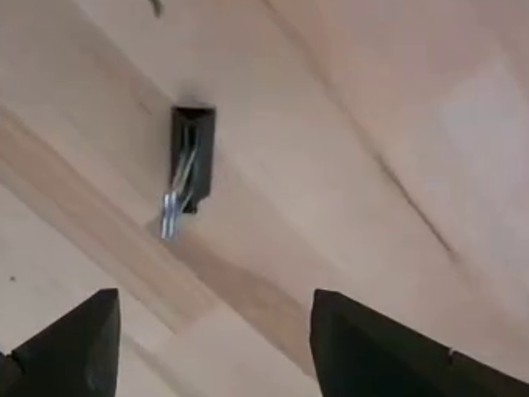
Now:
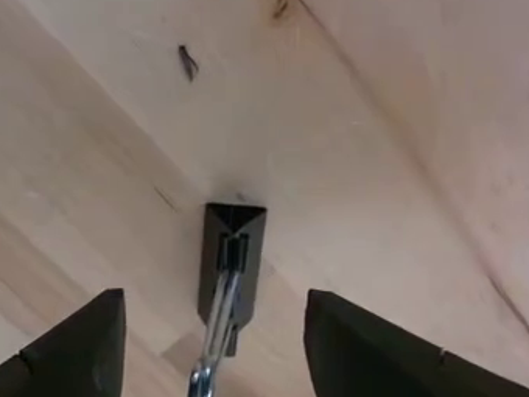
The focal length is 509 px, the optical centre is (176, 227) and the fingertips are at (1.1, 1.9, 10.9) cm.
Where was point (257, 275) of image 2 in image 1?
[211, 159]
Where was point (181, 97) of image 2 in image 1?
[152, 29]
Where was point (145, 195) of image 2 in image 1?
[129, 103]
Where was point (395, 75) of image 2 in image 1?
[301, 10]
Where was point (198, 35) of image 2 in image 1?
out of view
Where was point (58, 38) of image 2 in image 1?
out of view
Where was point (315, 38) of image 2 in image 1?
out of view
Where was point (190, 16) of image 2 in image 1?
out of view
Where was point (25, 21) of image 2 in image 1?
out of view
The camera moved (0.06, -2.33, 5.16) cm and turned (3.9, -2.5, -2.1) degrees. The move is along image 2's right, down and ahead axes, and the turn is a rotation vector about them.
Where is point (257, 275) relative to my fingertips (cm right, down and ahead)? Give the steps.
Match in image 1: (211, 159)
Lens distortion: small
Corrected for the turn = (211, 159) rotated by (-3.9, 2.5, 2.1) degrees = (235, 196)
Disparity in y = 196 − 275 = -79 px
Pixels from centre = 196 − 227 = -31 px
Depth = (focal length × move down − pixels from centre × move ahead) / disparity = (509 × (-2.33) − (-31) × 5.16) / (-79) = (-1185.97 − (-159.96)) / (-79) = -1026.01 / (-79) = 13.0 cm
Right of the camera = (x − centre x) × depth / focal length = (257 − 176) × 13.0 / 509 = 2.1 cm
Down from the camera = (y − centre y) × depth / focal length = (275 − 227) × 13.0 / 509 = 1.2 cm
From the fingertips = (right, down, depth) − fingertips = (2.1, 1.2, 13.0) − (1.1, 1.9, 10.9) = (1.0, -0.7, 2.1) cm
Would the fingertips close on that exact spot? no
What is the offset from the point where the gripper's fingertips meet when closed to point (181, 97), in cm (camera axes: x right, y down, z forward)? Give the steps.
Match in image 1: (152, 29)
Lens distortion: small, but the parallax is too slight for a reliable depth
Depth ≈ 11.6 cm
Right of the camera = (x − centre x) × depth / focal length = (181 − 176) × 11.6 / 509 = 0.1 cm
Down from the camera = (y − centre y) × depth / focal length = (97 − 227) × 11.6 / 509 = -3.0 cm
From the fingertips = (right, down, depth) − fingertips = (0.1, -3.0, 11.6) − (1.1, 1.9, 10.9) = (-1.0, -4.9, 0.7) cm
Would the fingertips close on that exact spot? no
